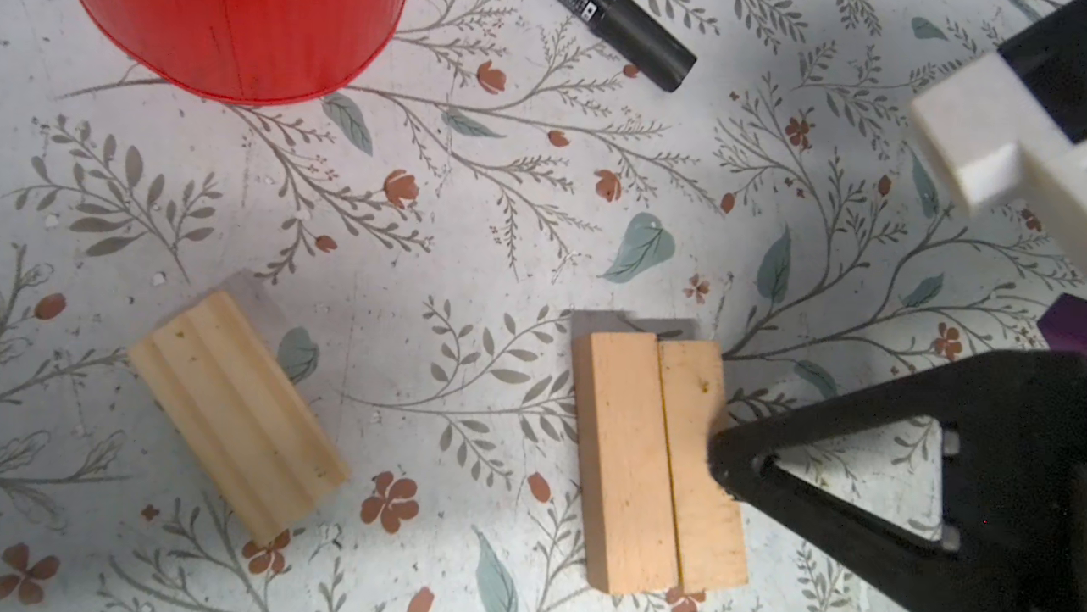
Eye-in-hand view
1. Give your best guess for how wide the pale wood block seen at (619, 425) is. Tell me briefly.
The pale wood block seen at (619, 425): about 2.8 cm.
